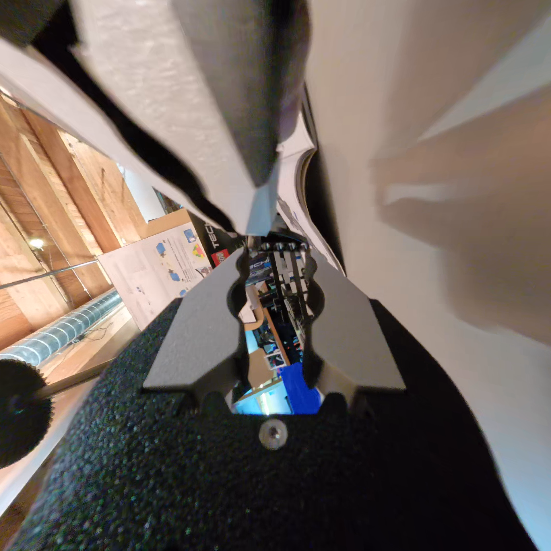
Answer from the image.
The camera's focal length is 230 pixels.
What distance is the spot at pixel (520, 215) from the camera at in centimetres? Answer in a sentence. The camera is 7.4 centimeters from the spot at pixel (520, 215).
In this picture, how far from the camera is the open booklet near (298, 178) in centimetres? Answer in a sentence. Its depth is about 18.3 centimeters.
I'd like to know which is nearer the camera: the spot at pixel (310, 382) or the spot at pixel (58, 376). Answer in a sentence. Pretty sure it's the spot at pixel (310, 382).
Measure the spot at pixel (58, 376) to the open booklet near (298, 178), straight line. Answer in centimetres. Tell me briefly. approx 317.6 centimeters
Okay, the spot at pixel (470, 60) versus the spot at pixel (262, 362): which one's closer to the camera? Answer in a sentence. The closer one is the spot at pixel (470, 60).
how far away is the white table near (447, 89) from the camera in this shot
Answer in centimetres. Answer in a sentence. I'd estimate 8.0 centimeters.
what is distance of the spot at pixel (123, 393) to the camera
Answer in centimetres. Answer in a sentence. The depth is 6.1 centimeters.
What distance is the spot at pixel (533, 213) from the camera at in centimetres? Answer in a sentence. I'd estimate 7.1 centimeters.
